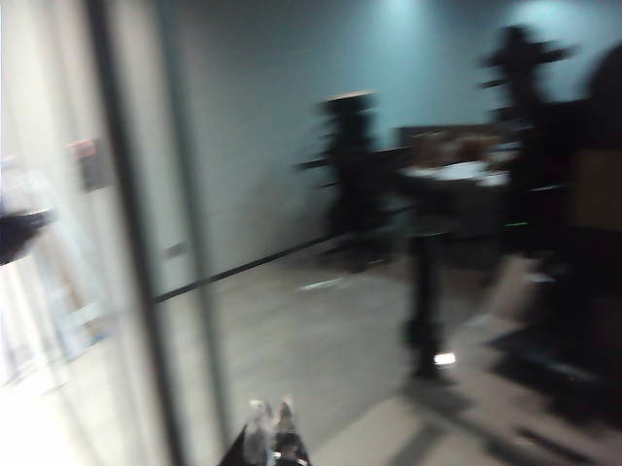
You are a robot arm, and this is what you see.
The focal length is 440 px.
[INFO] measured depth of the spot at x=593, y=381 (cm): 87.4
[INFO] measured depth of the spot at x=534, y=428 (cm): 90.8
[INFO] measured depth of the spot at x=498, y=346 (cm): 111.2
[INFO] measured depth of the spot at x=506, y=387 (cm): 103.0
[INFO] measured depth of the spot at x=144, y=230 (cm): 71.8
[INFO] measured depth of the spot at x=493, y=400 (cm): 99.7
